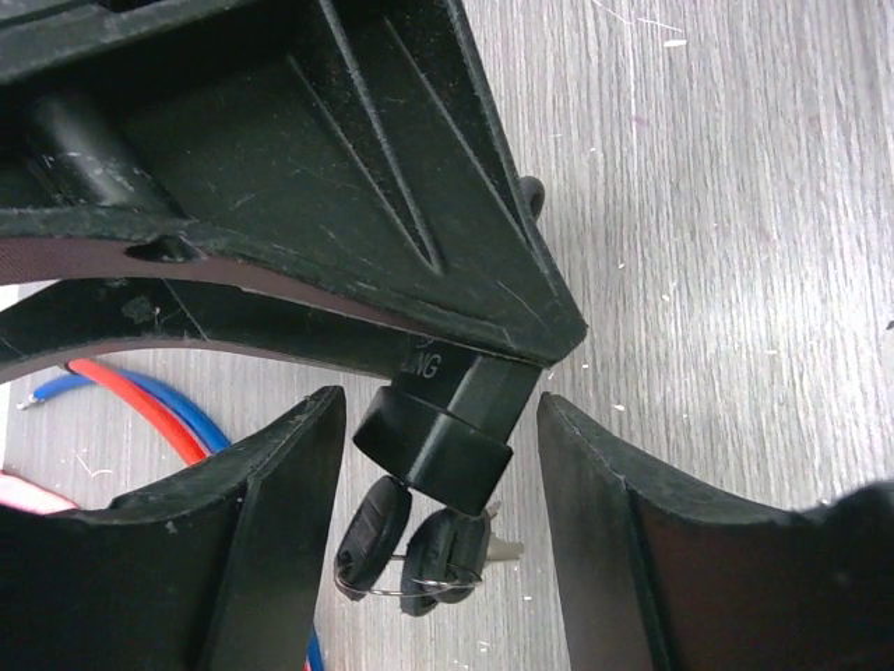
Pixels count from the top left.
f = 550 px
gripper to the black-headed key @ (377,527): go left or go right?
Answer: That's left.
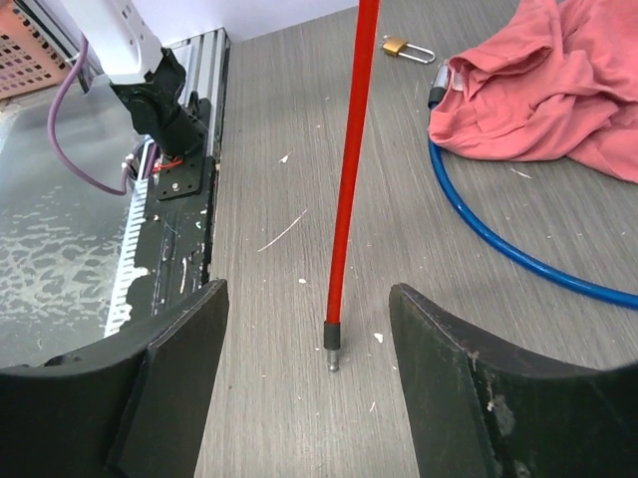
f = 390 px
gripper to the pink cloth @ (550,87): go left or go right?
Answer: That's right.
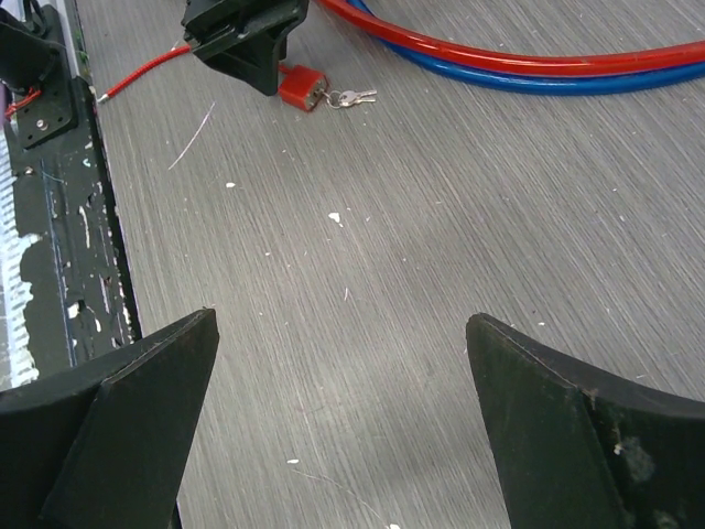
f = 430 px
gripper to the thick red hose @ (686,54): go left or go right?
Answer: That's right.
